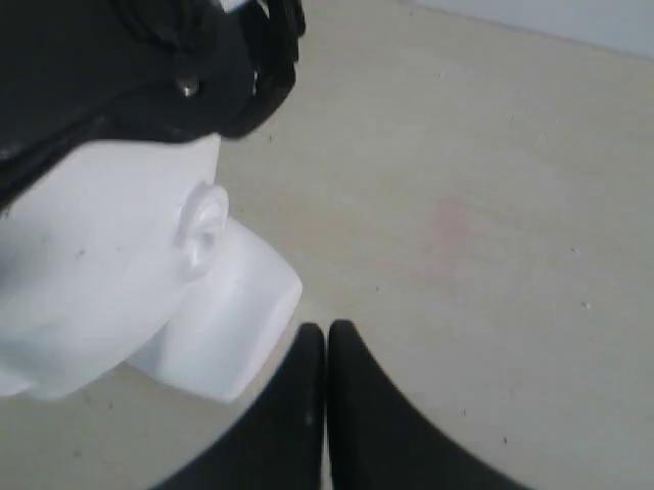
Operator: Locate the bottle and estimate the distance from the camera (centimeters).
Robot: No bottle visible
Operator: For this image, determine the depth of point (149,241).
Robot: 21.6 centimetres
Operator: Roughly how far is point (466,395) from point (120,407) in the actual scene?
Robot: 29.8 centimetres
